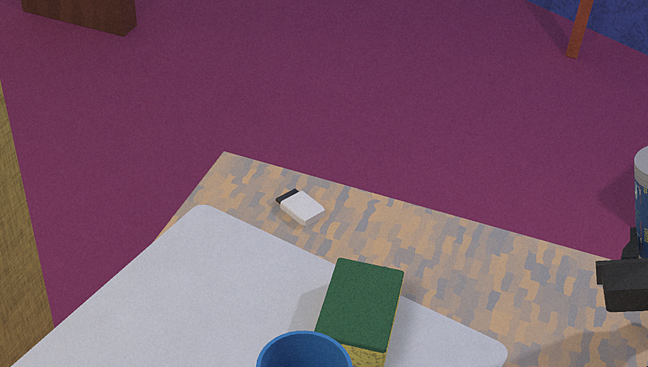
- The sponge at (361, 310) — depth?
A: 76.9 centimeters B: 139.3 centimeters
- A
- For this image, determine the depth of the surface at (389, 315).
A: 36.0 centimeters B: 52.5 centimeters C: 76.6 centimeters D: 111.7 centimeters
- C
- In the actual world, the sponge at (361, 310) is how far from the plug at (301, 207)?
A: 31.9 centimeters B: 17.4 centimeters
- B
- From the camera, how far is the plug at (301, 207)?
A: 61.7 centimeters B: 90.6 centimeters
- B
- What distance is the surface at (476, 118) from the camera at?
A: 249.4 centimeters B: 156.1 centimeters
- A
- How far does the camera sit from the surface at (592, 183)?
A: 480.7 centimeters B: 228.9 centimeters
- B
